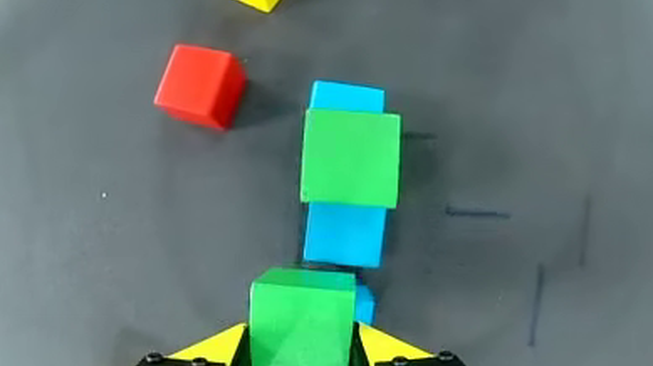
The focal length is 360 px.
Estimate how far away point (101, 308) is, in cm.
17.1
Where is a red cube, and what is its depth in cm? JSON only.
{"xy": [203, 81], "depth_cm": 14.3}
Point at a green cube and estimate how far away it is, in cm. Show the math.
Location: (348, 145)
Opposite edges: (302, 155), (398, 161)
Apparent size = √((398 − 302)² + (161 − 155)²) = 96 px
Real size ≈ 3.0 cm
Distance from the camera = focal length × real size / apparent size = 360 × 3.0 / 96 = 11.2 cm
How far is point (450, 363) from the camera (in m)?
0.069
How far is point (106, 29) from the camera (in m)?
0.178
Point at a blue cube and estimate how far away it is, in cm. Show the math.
Location: (344, 235)
Opposite edges: (305, 231), (382, 238)
Apparent size = √((382 − 305)² + (238 − 231)²) = 77 px
Real size ≈ 3.0 cm
Distance from the camera = focal length × real size / apparent size = 360 × 3.0 / 77 = 14.0 cm
